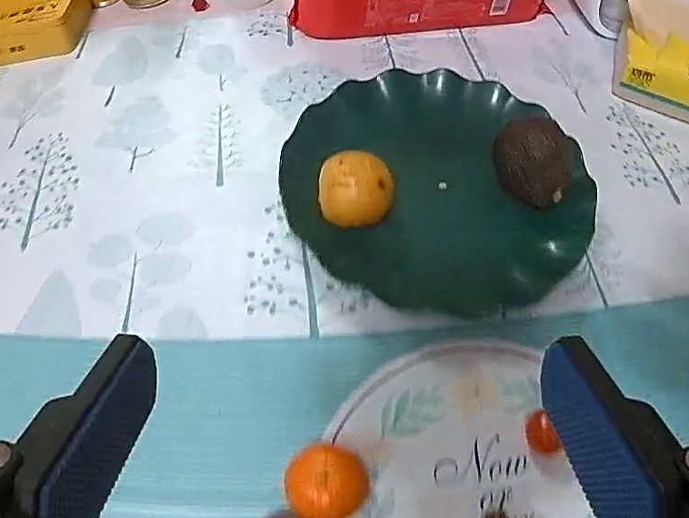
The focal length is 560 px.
the dark green scalloped plate at <441, 261> width across	24 cm
viewer distance to the tangerine at <325, 481>	26 cm
nearer item, the yellow tissue pack at <673, 69> vs the dark avocado at <532, 160>	The dark avocado
the dark avocado at <532, 160> width estimate	7 cm
farther of the orange at <354, 187> and the yellow tin at <13, 25>	The yellow tin
farther from lens, the round printed mat at <473, 471> or the dark green scalloped plate at <441, 261>	The dark green scalloped plate
the orange at <354, 187> width estimate	5 cm
